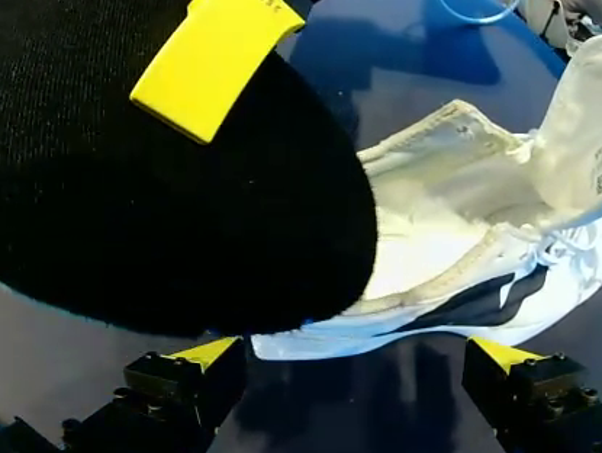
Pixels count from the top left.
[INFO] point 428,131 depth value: 4.5 in
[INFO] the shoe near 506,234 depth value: 3.3 in
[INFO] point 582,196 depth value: 3.7 in
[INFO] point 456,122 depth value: 4.2 in
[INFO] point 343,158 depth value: 3.6 in
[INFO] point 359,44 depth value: 13.2 in
